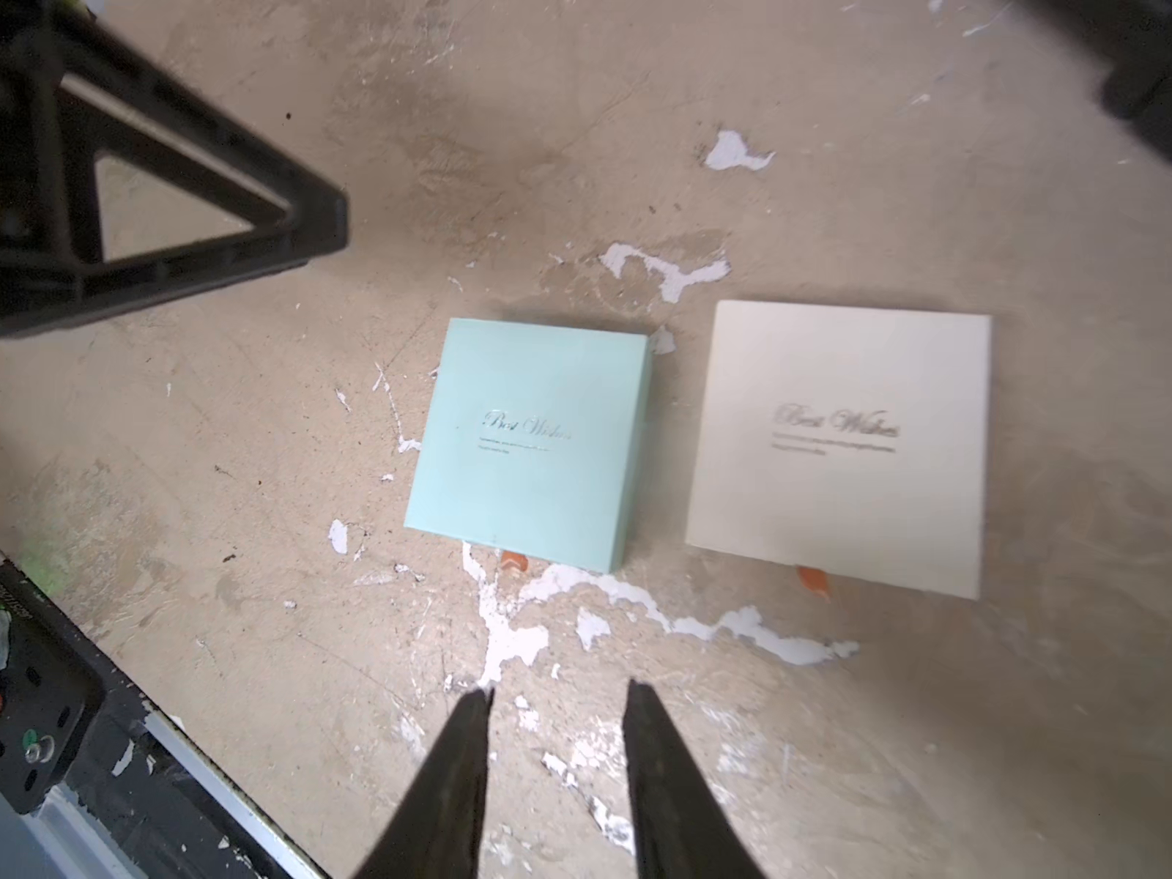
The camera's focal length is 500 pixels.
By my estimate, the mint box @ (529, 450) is 21cm from the camera.
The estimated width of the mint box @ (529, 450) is 10cm.
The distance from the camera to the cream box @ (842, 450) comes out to 18cm.
